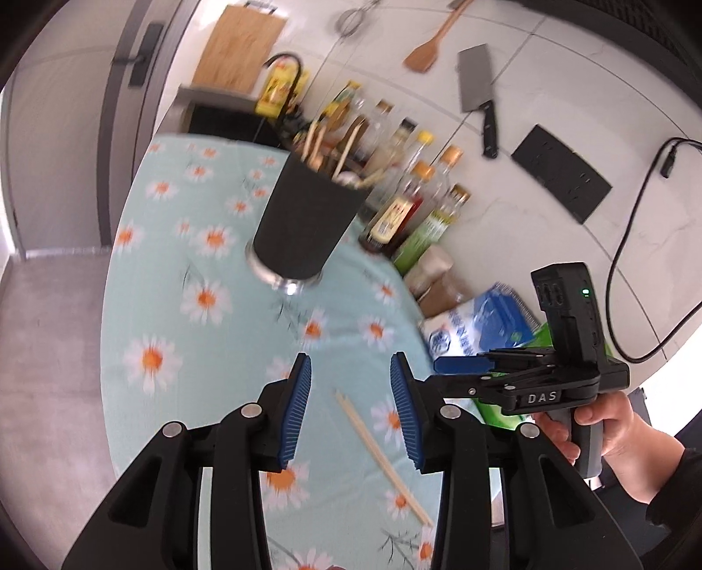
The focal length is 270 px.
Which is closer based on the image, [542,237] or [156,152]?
[542,237]

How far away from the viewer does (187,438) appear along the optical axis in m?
0.06

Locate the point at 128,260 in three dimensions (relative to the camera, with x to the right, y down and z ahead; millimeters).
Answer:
(-273, -40, 244)

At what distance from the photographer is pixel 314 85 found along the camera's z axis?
2.862ft

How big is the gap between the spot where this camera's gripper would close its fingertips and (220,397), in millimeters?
166

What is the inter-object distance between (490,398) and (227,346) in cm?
24.7

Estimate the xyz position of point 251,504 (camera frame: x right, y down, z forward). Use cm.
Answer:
(-2.2, 4.6, 4.3)

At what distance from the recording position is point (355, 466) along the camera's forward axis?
0.780ft

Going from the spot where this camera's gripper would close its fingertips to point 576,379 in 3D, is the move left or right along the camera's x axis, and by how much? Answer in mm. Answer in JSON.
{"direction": "right", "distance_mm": 150}

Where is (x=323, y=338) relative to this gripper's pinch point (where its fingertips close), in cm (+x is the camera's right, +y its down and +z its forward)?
(-3.6, 2.0, 20.1)

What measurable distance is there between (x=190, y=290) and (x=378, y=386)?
0.26 meters

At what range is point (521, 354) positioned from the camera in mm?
223

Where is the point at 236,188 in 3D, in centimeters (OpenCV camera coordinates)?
(-21.7, -19.6, 44.6)

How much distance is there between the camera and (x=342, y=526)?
7.30 inches

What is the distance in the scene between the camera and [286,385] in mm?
93

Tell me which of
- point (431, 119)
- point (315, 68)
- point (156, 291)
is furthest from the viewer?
point (315, 68)

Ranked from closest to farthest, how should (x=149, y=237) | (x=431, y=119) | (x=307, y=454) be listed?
1. (x=307, y=454)
2. (x=149, y=237)
3. (x=431, y=119)

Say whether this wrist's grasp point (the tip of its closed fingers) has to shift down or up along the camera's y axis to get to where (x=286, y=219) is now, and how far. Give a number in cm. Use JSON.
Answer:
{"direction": "up", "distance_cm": 11.9}

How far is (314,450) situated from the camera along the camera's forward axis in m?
0.23

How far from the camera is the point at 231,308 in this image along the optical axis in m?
0.29

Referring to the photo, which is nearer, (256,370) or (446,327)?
(256,370)

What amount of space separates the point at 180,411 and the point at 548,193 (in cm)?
56.3

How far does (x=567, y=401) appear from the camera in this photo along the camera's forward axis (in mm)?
131

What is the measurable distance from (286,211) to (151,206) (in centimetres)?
23.5

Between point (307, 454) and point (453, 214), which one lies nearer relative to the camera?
point (307, 454)

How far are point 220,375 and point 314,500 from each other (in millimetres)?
150

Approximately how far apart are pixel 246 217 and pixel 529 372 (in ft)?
1.42
